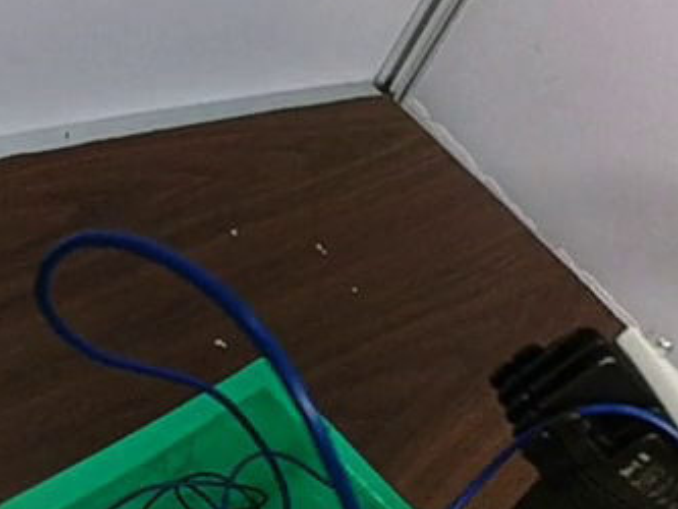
the spot at pixel (x=345, y=17) z-depth = 56.3 cm
distance camera to the spot at pixel (x=505, y=194) = 65.4 cm
distance from the spot at pixel (x=255, y=408) to the spot at pixel (x=308, y=82) = 41.4 cm
camera depth of the spot at pixel (x=255, y=408) = 25.1 cm
the spot at pixel (x=371, y=37) camera range = 62.0 cm
distance between the spot at pixel (x=416, y=104) and the spot at pixel (x=345, y=17) = 15.4 cm
nearer of the spot at pixel (x=308, y=82) and the spot at pixel (x=117, y=371) = the spot at pixel (x=117, y=371)
